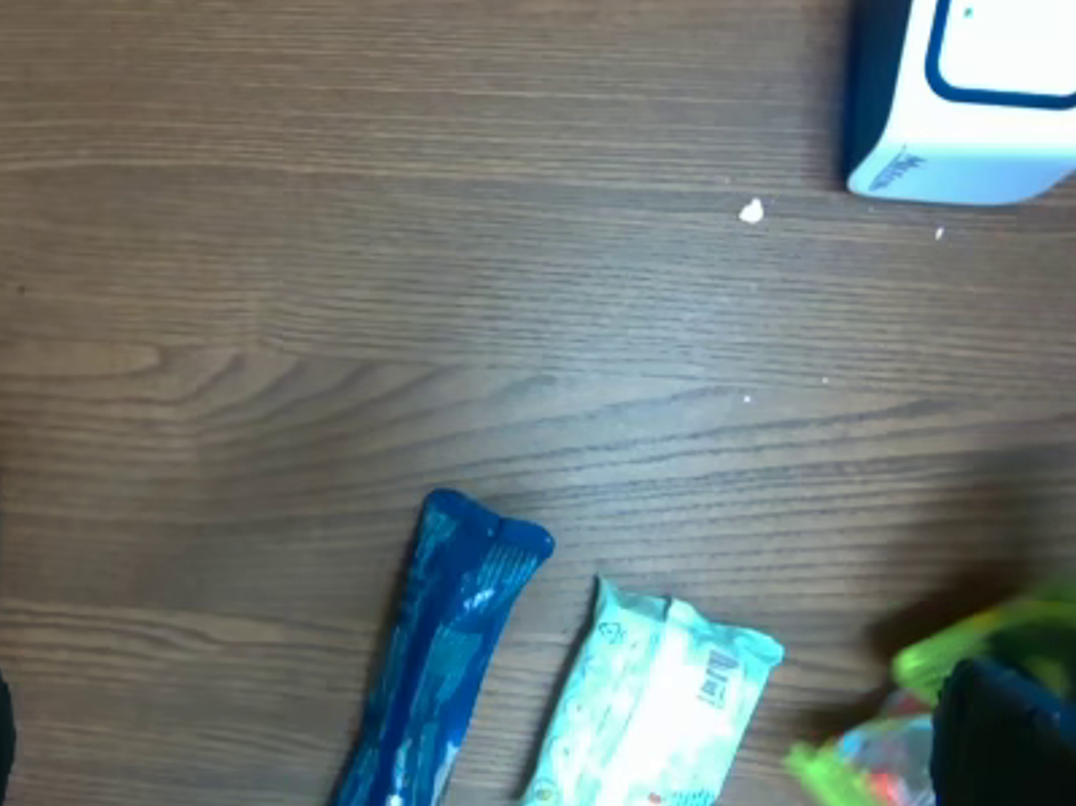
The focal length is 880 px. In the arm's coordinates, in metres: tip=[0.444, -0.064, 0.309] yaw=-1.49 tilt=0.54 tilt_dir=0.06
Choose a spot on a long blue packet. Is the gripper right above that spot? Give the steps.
Long blue packet: pixel (484, 553)
Spot straight below the gripper: (448, 532)
Error right in the picture: about 0.015 m
Error up in the picture: about -0.008 m
Picture right, in the arm's axes = (cos(yaw), sin(yaw)) = (cos(-1.49), sin(-1.49)) = (0.081, -0.997)
Picture up, in the arm's axes = (-sin(yaw), cos(yaw)) = (0.997, 0.081)
Move = error right * picture right + error up * picture up = 0.015 * (0.081, -0.997) + (-0.008) * (0.997, 0.081) = (-0.007, -0.016) m
Goal = tip + move = (0.444, -0.064) + (-0.007, -0.016) = (0.437, -0.080) m
Distance to move = sqrt((-0.007)^2 + (-0.016)^2) = 0.017 m
Lined up (within 0.02 m)? 0.017 < 0.02, so yes
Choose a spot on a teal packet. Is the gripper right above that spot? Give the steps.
Teal packet: pixel (667, 677)
Spot straight below the gripper: (448, 532)
Error right in the picture: about 0.093 m
Error up in the picture: about -0.060 m
Picture right, in the arm's axes = (cos(yaw), sin(yaw)) = (cos(-1.49), sin(-1.49)) = (0.081, -0.997)
Picture up, in the arm's axes = (-sin(yaw), cos(yaw)) = (0.997, 0.081)
Move = error right * picture right + error up * picture up = 0.093 * (0.081, -0.997) + (-0.060) * (0.997, 0.081) = (-0.052, -0.098) m
Goal = tip + move = (0.444, -0.064) + (-0.052, -0.098) = (0.392, -0.162) m
Distance to move = sqrt((-0.052)^2 + (-0.098)^2) = 0.111 m
Lined up (within 0.02 m)? 0.111 >= 0.02, so no
